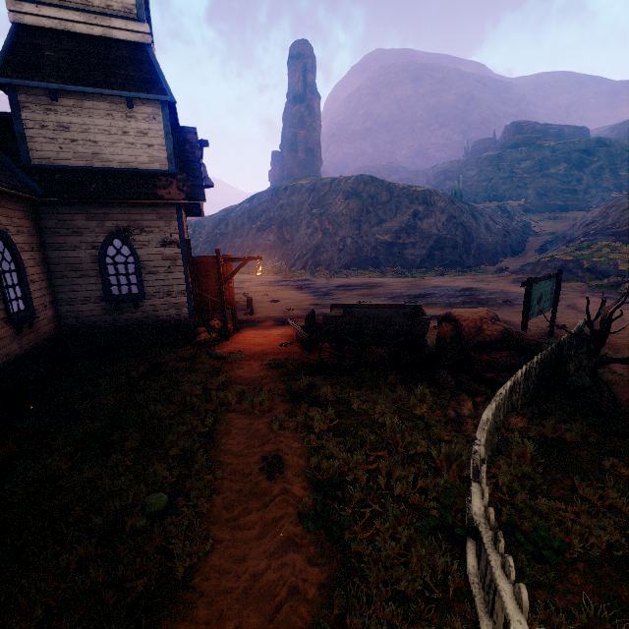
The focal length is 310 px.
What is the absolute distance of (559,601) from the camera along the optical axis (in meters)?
3.11

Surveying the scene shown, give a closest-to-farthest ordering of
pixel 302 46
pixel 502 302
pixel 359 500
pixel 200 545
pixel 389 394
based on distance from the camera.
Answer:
1. pixel 200 545
2. pixel 359 500
3. pixel 389 394
4. pixel 502 302
5. pixel 302 46

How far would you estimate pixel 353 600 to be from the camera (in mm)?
3070

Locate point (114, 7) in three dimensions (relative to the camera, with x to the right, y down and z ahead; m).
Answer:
(-5.90, -9.06, 9.27)

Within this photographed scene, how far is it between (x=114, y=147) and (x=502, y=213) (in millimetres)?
50658

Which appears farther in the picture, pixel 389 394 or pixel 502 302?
pixel 502 302

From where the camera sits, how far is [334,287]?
81.6 feet

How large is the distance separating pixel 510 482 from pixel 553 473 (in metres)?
0.83

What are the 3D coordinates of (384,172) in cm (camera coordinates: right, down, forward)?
(1732, -3500, 7750)

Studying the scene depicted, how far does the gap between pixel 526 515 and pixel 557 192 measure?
6520 centimetres

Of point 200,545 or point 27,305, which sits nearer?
point 200,545

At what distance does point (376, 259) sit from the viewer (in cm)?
3584

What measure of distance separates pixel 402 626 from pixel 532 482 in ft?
9.33

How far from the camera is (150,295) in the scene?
10742 mm

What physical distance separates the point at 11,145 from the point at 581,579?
15363 mm

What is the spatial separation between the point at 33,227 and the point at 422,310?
11.4 m

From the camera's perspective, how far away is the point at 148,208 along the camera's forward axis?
10211mm

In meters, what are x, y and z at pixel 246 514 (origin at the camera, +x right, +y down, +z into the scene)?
(-0.92, 2.68, 4.22)

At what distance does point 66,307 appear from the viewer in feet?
32.8

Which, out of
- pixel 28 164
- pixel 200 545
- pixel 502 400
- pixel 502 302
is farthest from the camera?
pixel 502 302

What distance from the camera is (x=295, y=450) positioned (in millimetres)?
5500

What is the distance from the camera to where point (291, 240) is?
45906mm
